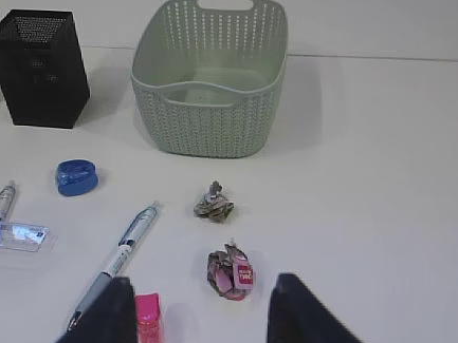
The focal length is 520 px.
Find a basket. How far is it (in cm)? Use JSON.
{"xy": [207, 70], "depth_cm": 68.0}
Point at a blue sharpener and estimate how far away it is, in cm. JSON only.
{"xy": [76, 174], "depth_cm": 50.8}
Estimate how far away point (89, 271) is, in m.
0.45
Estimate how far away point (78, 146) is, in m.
0.58
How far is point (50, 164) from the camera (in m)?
0.56
